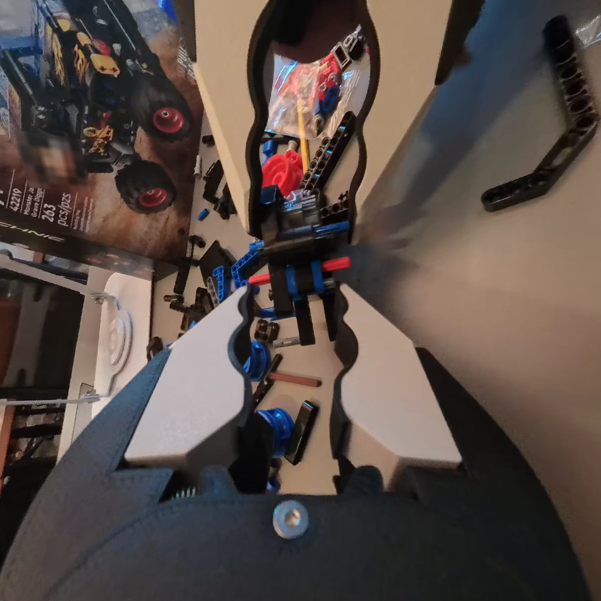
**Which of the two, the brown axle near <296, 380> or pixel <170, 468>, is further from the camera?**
The more distant is the brown axle near <296, 380>.

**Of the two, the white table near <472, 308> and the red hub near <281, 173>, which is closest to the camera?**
The white table is closer.

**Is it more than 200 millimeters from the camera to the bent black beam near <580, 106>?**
No

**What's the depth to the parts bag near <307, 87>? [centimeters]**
About 22.8 centimeters.

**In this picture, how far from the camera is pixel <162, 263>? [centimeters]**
29.6 centimeters from the camera.

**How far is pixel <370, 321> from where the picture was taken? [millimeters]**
The depth is 105 millimeters.

